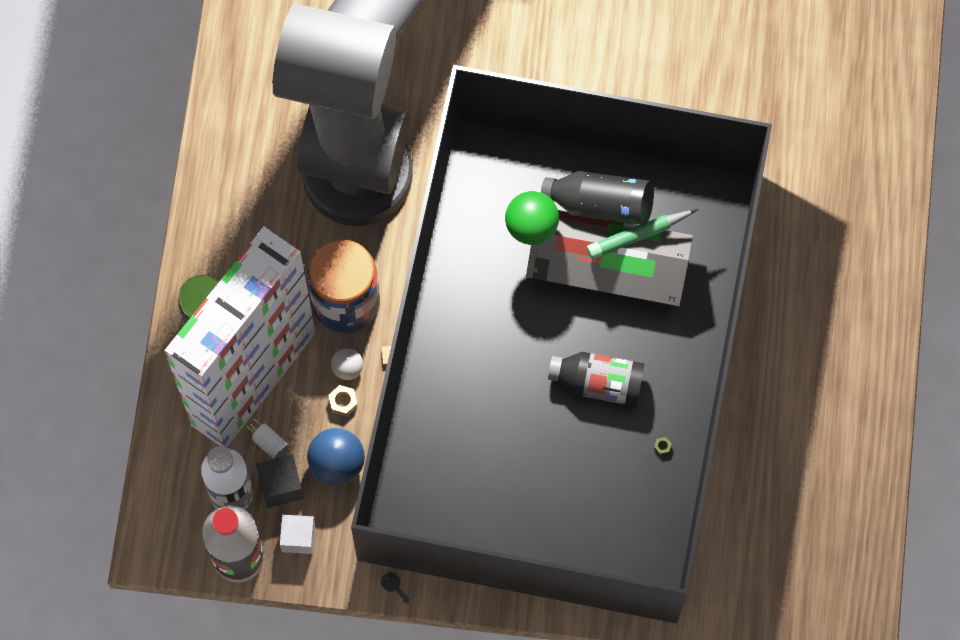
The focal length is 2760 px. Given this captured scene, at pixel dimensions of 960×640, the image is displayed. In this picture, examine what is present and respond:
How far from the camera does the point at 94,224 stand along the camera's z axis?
434.0cm

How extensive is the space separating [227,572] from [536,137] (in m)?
0.70

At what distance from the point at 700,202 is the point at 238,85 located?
619mm

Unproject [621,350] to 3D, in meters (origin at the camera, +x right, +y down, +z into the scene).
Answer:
(0.178, 0.038, 3.475)

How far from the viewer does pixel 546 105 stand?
3.46 meters

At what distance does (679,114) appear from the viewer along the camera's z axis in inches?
134.16

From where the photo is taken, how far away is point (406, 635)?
13.568ft

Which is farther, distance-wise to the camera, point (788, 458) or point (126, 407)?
point (126, 407)

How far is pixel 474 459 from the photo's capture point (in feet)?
11.25

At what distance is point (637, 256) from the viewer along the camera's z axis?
3.42m

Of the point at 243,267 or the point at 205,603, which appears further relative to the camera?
the point at 205,603

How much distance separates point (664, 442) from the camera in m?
3.43

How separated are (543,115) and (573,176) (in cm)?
12.2

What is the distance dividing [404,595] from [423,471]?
0.16 meters

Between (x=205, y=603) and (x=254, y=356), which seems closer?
(x=254, y=356)

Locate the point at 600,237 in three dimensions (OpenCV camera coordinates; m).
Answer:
(0.150, -0.103, 3.432)

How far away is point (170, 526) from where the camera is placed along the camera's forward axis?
134.13 inches
